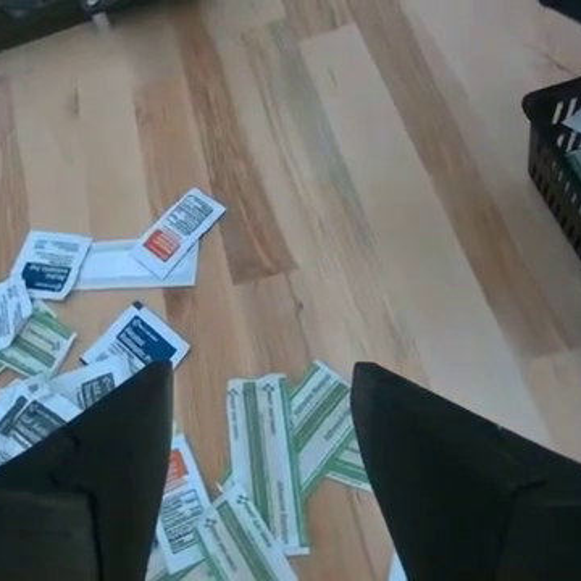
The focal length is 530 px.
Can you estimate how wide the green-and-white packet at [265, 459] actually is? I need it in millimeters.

I'd estimate 33 millimeters.

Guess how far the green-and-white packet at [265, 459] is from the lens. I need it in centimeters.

27.1 centimeters or so.

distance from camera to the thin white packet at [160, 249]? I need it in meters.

About 0.338 meters.

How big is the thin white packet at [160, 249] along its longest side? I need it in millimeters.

Approximately 61 millimeters.

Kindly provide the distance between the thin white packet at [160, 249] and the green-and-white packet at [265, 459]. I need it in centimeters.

I'd say 14.6 centimeters.

